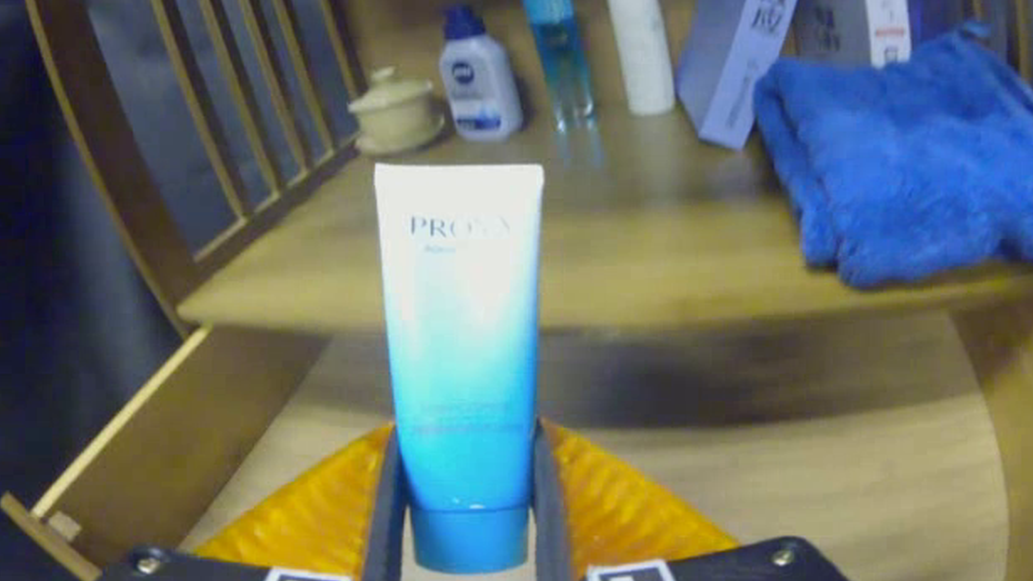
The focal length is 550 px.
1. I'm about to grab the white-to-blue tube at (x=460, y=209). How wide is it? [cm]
The white-to-blue tube at (x=460, y=209): about 3.2 cm.
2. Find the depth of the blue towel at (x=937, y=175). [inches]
Estimated at 6.2 in.
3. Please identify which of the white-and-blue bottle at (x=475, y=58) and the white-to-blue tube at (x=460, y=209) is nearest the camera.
Pretty sure it's the white-to-blue tube.
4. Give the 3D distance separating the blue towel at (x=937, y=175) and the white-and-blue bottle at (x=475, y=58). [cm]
~36.9 cm
